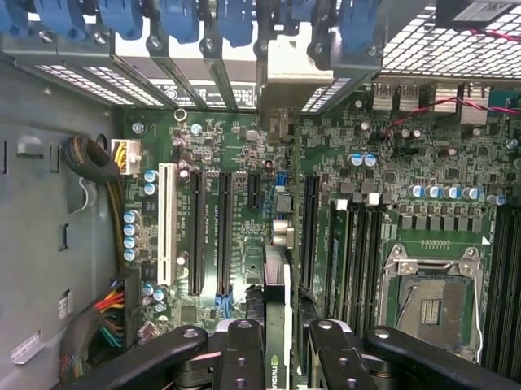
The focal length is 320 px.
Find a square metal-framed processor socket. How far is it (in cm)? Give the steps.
Location: (427, 305)
Edge pixels: (380, 300), (481, 303)
Size in the image = √((481 - 380)² + (303 - 300)²) = 101 px
Real size ≈ 7.5 cm
Distance from the camera = focal length × real size / size in the image = 320 × 7.5 / 101 = 23.8 cm
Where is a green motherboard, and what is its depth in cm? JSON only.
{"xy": [245, 138], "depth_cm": 23.0}
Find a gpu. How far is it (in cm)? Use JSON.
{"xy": [277, 301], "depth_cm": 12.6}
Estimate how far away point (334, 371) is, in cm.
7.9
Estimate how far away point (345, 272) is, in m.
0.24
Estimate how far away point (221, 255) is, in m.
0.23
